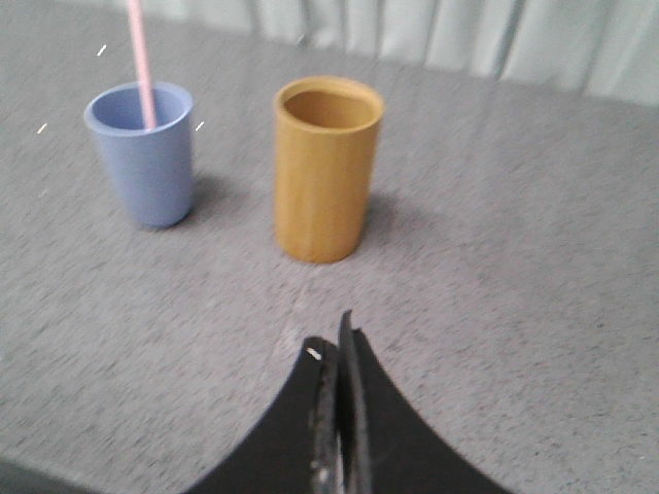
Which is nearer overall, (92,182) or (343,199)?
(343,199)

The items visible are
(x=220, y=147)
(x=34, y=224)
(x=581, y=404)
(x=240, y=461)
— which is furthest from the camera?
(x=220, y=147)

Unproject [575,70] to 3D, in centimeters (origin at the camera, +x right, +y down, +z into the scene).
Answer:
(33.9, -22.4, 69.7)

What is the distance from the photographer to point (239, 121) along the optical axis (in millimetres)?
607

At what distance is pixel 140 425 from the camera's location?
32.3cm

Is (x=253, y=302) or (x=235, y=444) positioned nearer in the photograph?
(x=235, y=444)

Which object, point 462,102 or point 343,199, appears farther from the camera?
point 462,102

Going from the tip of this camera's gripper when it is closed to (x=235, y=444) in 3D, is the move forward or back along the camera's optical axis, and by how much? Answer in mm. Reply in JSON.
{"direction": "forward", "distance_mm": 201}

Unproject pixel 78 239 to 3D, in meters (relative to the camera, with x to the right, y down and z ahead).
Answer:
(-0.215, 0.004, 0.444)

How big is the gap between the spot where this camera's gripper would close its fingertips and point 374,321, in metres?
0.282

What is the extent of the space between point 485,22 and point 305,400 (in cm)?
72.2

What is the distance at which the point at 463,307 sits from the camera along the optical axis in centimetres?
41.0

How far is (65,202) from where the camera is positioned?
47.9 centimetres

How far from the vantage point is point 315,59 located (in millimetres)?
739

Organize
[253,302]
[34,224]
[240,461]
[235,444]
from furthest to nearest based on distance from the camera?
1. [34,224]
2. [253,302]
3. [235,444]
4. [240,461]

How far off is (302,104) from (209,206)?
143mm

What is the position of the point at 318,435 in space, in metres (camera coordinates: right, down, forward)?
(-0.001, 0.030, 0.075)

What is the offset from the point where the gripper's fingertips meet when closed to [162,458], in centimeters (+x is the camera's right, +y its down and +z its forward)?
(-10.2, 10.3, 19.2)

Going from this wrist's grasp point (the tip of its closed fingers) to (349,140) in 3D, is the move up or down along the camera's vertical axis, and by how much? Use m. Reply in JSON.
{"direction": "up", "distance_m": 0.098}

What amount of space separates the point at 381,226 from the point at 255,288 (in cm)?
13.7

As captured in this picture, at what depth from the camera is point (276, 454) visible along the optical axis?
6.9cm

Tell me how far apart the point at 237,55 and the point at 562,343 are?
0.577 meters

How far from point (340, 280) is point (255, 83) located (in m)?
0.365

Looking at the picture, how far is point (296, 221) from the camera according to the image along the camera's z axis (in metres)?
0.409

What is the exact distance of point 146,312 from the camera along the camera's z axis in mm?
389

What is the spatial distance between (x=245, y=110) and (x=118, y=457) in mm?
429

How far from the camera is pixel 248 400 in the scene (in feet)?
1.113
